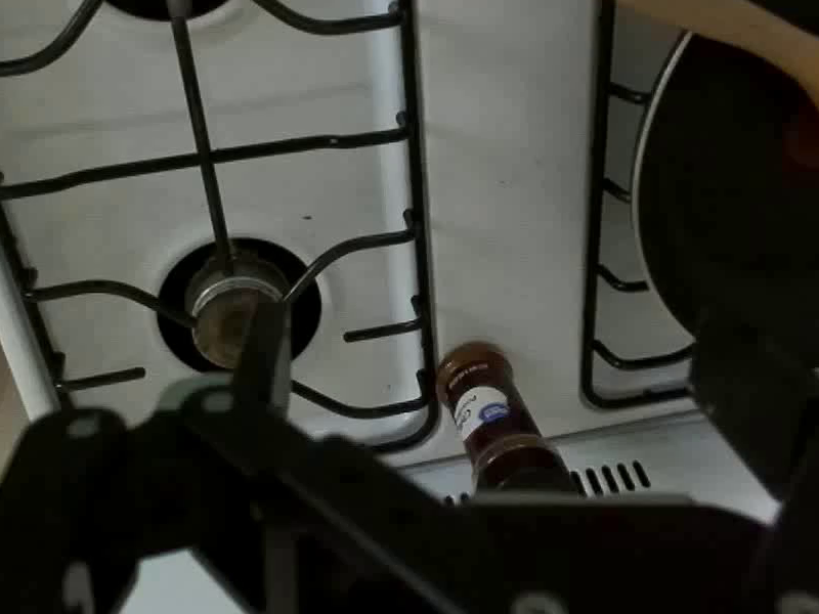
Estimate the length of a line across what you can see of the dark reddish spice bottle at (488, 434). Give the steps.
Real size: about 4.2 cm
Edge pixels: (464, 447), (529, 413)
Size in the image = sqrt((529 - 464)^2 + (447 - 413)^2) = 73 px
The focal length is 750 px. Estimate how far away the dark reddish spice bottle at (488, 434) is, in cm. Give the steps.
Distance from the camera = focal length * real size / size in the image = 750 * 4.2 / 73 = 43.2 cm
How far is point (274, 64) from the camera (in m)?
0.40
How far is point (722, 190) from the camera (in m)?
0.41
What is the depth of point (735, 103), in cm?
38.5
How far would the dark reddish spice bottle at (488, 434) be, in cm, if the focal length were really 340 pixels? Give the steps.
Distance from the camera = focal length * real size / size in the image = 340 * 4.2 / 73 = 19.6 cm
